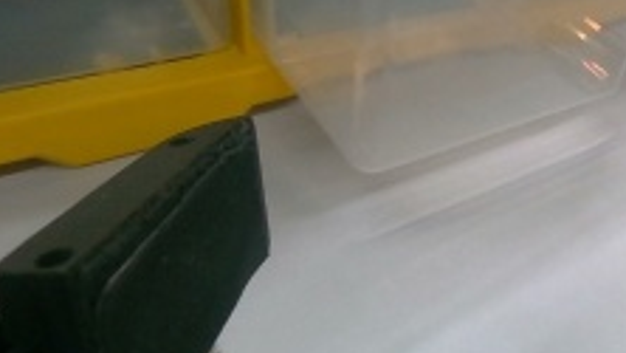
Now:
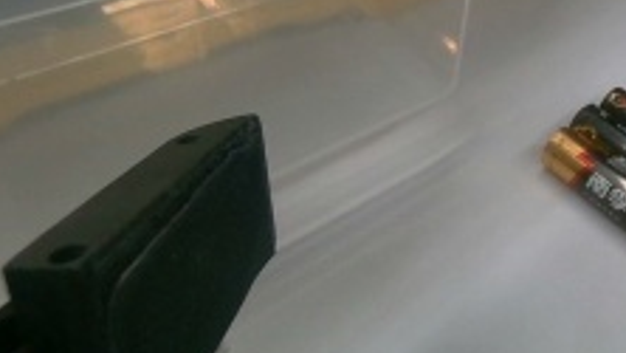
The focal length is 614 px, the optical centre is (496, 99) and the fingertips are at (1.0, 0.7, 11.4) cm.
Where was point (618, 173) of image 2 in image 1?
out of view
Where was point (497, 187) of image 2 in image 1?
out of view
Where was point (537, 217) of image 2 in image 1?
out of view
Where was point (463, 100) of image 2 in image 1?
[606, 109]
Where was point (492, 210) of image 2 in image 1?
out of view
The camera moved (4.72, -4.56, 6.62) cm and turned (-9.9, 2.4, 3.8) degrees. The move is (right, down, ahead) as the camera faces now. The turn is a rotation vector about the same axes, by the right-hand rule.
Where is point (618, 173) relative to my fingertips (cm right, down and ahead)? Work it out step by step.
Match in image 1: out of view, so can't triangulate
Estimated depth ≈ 18.3 cm
Right of the camera = (x − centre x) × depth / focal length = (618 − 496) × 18.3 / 614 = 3.6 cm
Down from the camera = (y − centre y) × depth / focal length = (173 − 99) × 18.3 / 614 = 2.2 cm
Offset = (right, down, depth) − fingertips = (3.6, 2.2, 18.3) − (1.0, 0.7, 11.4) = (2.6, 1.5, 6.9) cm
Between the fingers? no
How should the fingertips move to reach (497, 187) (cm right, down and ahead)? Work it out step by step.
Match in image 1: out of view, so can't triangulate
Estimated depth ≈ 18.5 cm
Right of the camera = (x − centre x) × depth / focal length = (497 − 496) × 18.5 / 614 = 0.0 cm
Down from the camera = (y − centre y) × depth / focal length = (187 − 99) × 18.5 / 614 = 2.7 cm
Offset = (right, down, depth) − fingertips = (0.0, 2.7, 18.5) − (1.0, 0.7, 11.4) = (-1.0, 2.0, 7.1) cm
Between the fingers? no
